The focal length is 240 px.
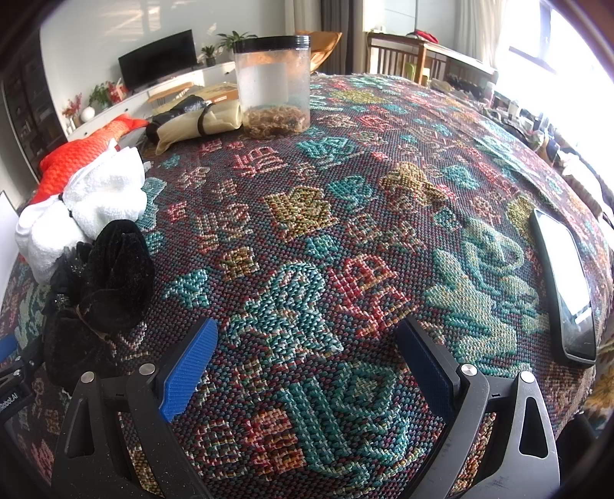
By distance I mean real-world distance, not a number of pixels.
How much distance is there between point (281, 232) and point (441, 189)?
14.5 cm

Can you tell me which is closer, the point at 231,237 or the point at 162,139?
the point at 231,237

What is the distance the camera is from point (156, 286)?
5.16 inches

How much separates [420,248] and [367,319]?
61 millimetres

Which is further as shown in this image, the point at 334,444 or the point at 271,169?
the point at 271,169

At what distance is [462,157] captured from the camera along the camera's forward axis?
0.225 m

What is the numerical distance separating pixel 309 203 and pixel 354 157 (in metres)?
0.075

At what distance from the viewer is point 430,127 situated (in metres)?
0.274

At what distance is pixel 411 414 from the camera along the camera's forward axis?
8.3 cm

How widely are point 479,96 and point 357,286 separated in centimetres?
101.6

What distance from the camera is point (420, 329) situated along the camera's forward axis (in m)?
0.092

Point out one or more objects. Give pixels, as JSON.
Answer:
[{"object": "black smartphone", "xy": [564, 285]}]

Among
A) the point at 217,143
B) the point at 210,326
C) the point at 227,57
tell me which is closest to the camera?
the point at 210,326

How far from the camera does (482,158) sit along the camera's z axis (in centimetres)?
22.8

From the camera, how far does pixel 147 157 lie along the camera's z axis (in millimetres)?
243

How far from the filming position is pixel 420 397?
8.8 centimetres

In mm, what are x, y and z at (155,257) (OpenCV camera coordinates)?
(-106, 2, 146)

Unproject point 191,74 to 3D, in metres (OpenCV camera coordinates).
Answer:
(-1.193, -1.920, 1.772)
